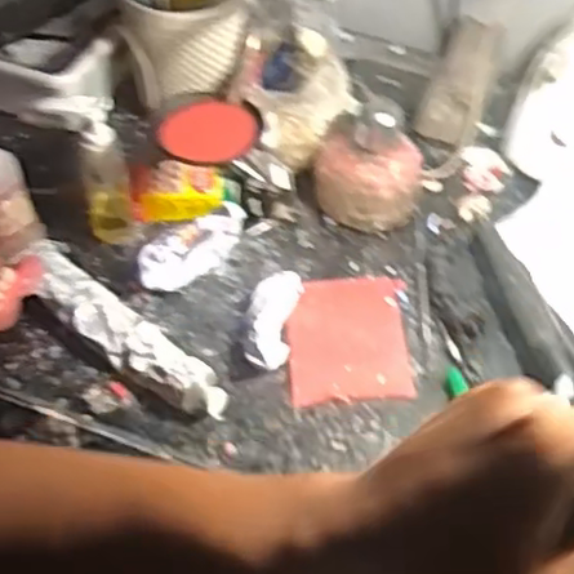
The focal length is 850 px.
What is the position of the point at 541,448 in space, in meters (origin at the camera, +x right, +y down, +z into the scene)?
(0.082, 0.052, 0.268)

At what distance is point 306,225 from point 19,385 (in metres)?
0.227

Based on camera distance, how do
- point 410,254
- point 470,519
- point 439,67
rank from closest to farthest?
point 470,519, point 410,254, point 439,67

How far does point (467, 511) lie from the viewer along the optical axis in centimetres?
27.9

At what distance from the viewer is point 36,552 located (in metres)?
0.346

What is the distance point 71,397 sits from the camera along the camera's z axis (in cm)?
53.5

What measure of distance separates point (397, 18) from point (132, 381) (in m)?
0.429

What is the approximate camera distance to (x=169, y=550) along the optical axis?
32.5 centimetres

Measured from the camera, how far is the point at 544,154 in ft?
2.069

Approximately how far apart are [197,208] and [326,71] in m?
0.132

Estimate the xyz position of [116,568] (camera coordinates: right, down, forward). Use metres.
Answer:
(-0.067, 0.111, 0.335)

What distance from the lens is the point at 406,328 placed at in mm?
568

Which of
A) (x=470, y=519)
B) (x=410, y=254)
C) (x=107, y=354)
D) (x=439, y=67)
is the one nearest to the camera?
(x=470, y=519)

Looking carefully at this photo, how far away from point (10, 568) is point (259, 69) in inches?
15.84

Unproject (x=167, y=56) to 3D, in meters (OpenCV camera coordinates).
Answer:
(-0.084, -0.162, 0.622)

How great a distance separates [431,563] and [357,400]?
0.242 metres

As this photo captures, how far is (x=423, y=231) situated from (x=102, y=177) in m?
0.229

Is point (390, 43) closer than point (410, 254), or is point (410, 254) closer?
point (410, 254)

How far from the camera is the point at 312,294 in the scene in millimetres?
581

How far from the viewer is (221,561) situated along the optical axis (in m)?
0.315

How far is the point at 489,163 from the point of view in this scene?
66.7 centimetres

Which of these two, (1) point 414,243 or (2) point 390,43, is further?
(2) point 390,43
